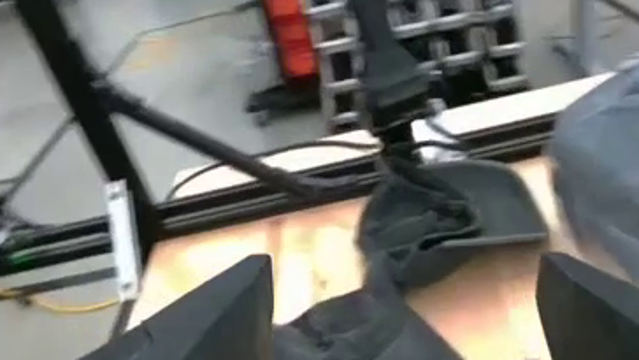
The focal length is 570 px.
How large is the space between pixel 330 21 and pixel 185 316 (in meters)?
2.432

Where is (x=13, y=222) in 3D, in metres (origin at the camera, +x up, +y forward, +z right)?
(-0.063, 0.857, -0.453)

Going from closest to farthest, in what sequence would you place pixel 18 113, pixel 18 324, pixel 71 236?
pixel 71 236 → pixel 18 324 → pixel 18 113

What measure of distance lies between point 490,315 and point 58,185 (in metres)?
2.786

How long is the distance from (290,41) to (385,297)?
2447 millimetres

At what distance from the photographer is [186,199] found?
84.9 centimetres

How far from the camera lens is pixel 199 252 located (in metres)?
0.764

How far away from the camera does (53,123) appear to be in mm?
3600

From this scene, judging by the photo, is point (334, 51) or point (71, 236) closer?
point (71, 236)

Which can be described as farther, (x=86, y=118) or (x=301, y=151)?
(x=301, y=151)

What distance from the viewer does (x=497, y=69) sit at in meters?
2.466

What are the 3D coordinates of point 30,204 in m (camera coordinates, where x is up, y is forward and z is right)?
(-0.120, 2.822, -1.407)

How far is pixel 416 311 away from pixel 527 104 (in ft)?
1.433

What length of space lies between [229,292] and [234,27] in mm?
3025

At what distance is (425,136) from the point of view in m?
0.796

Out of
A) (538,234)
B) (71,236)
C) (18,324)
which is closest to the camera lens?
(538,234)

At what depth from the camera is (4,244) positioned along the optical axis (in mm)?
828

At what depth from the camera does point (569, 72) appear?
270.7 centimetres

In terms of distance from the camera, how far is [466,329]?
21.50 inches

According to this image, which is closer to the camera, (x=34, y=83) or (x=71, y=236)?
(x=71, y=236)

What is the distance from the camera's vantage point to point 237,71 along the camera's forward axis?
3740 millimetres

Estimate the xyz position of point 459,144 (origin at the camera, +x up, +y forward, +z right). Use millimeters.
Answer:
(48, 768, 192)

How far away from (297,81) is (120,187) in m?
2.286
